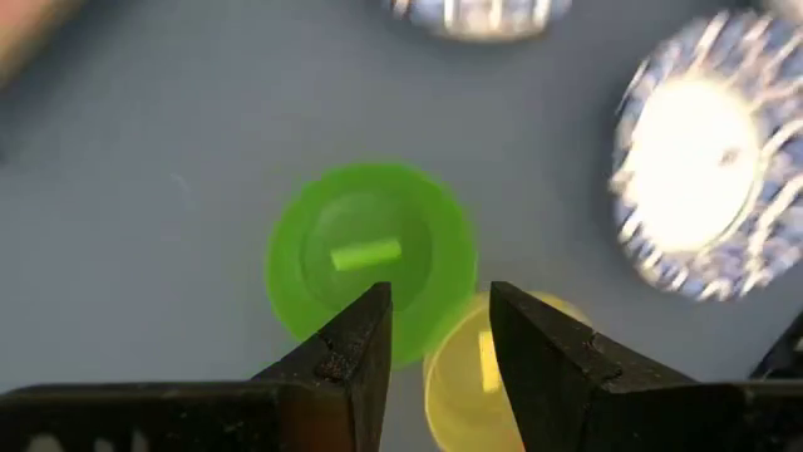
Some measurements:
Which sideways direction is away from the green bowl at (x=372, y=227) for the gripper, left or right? right
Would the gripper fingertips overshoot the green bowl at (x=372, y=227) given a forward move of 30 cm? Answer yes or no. yes
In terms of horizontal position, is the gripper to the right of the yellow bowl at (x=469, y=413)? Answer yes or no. no
